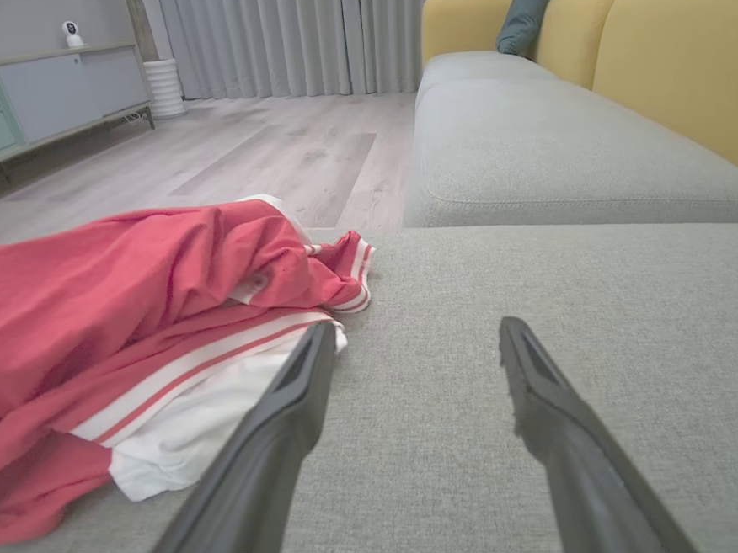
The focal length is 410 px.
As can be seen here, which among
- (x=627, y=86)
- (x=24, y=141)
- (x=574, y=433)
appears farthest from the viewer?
(x=24, y=141)

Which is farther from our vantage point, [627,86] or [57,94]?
[57,94]

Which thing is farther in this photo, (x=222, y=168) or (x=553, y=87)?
(x=222, y=168)

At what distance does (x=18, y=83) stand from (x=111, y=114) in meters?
0.580

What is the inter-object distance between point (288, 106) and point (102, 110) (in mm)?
1245

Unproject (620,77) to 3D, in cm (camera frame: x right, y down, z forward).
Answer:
(75.5, -60.2, 117.5)

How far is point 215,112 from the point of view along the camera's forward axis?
10.608 feet

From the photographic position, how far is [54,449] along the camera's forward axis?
205mm

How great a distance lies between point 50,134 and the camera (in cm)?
207.3

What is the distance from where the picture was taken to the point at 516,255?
0.362 meters

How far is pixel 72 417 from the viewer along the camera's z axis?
0.653 feet

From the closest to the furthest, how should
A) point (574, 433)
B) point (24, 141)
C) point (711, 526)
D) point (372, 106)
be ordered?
point (574, 433), point (711, 526), point (24, 141), point (372, 106)

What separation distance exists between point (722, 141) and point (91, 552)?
102.4 centimetres

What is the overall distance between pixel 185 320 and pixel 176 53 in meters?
4.127

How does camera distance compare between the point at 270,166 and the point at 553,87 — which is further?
the point at 270,166

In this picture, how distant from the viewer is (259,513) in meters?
0.065

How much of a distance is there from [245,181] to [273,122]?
115.1 centimetres

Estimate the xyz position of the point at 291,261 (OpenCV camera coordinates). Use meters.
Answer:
(-0.045, -0.009, 0.250)

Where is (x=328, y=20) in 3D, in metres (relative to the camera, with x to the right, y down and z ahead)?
(-0.307, -2.012, 3.345)

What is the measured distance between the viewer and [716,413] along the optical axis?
7.60 inches

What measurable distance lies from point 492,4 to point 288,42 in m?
1.790

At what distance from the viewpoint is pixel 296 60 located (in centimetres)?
351.8

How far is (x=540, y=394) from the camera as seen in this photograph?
7.4 cm
